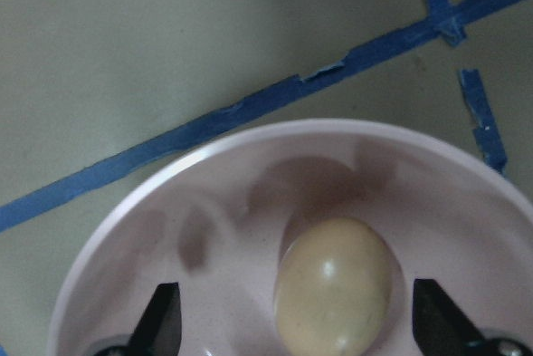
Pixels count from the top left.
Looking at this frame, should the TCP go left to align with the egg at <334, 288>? no
